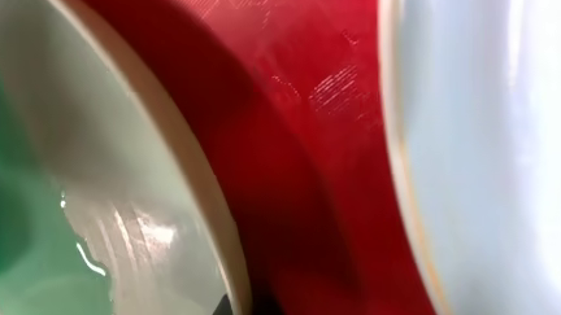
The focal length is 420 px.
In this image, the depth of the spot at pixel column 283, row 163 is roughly 8.5 cm.
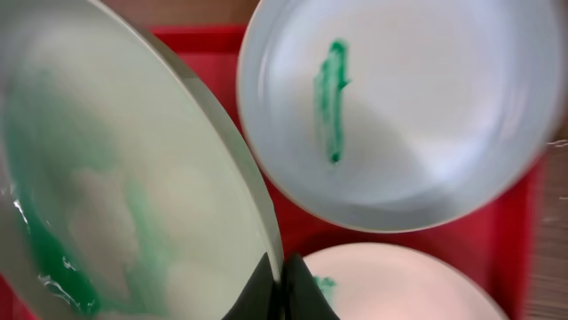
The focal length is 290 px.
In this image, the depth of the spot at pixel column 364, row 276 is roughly 19.7 cm.
